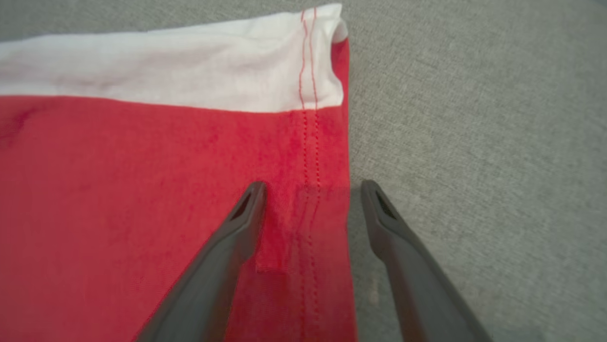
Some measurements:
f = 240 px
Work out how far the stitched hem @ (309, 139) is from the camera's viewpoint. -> 10.1 centimeters.
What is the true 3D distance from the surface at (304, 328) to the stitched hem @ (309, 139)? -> 7.2 centimeters.
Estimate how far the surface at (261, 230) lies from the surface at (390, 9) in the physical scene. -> 12.6 centimeters.
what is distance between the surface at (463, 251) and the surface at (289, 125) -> 8.7 centimeters.
